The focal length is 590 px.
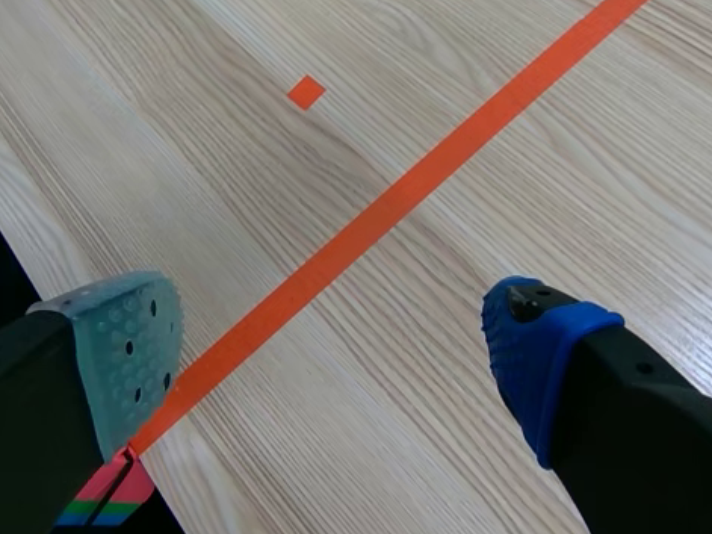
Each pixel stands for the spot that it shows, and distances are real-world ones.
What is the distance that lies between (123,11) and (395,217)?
0.288 m

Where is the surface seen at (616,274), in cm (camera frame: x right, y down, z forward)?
(13.0, 0.4, 28.9)

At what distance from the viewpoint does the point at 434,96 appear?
35.6cm

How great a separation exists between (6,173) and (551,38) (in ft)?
1.235

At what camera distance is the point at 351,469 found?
0.288 metres

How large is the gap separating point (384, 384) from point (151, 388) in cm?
18.6

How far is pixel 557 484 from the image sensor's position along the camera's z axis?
0.853ft

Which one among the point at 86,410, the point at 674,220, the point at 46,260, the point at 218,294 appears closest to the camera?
the point at 86,410

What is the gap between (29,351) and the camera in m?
0.090

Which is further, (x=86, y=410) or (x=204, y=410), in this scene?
(x=204, y=410)

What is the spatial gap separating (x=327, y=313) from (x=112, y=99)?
0.236 m

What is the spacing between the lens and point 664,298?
27.8cm

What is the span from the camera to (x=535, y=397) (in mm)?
113

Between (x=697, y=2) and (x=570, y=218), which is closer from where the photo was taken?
(x=570, y=218)

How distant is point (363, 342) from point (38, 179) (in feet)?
0.869

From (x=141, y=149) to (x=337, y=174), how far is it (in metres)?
0.143

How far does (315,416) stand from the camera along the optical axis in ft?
0.995

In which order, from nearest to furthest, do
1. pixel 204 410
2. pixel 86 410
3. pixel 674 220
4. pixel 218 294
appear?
pixel 86 410 → pixel 674 220 → pixel 204 410 → pixel 218 294

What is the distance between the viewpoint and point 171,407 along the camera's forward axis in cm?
32.6

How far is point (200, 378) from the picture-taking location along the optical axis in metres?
0.328

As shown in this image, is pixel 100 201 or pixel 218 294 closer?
pixel 218 294

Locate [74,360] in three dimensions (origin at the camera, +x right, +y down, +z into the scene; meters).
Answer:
(-0.047, 0.016, 0.100)

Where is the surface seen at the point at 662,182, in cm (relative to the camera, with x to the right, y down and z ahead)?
(16.0, -4.4, 29.9)
